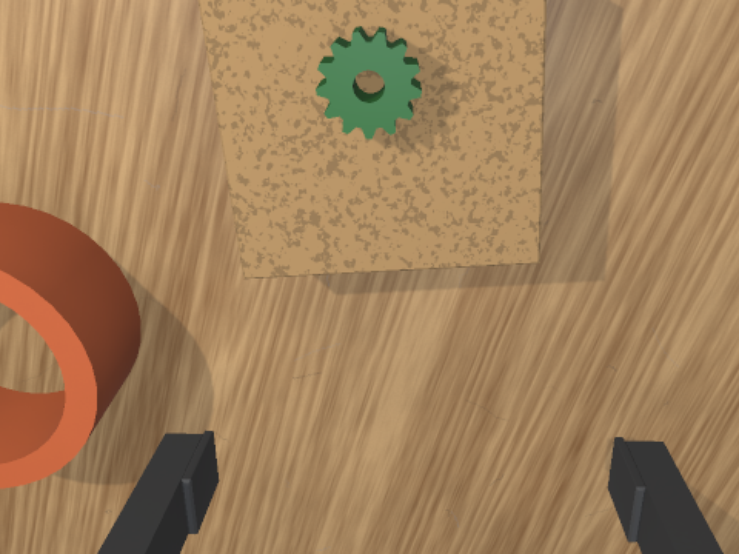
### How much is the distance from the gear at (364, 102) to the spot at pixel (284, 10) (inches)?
1.4

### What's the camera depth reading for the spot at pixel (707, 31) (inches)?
9.7

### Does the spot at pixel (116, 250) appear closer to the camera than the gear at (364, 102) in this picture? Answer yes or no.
no

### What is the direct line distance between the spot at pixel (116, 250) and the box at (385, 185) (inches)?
4.8

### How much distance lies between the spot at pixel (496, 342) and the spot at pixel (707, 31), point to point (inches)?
5.6

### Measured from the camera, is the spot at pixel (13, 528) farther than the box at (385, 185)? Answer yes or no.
yes

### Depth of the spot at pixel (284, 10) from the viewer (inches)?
8.2

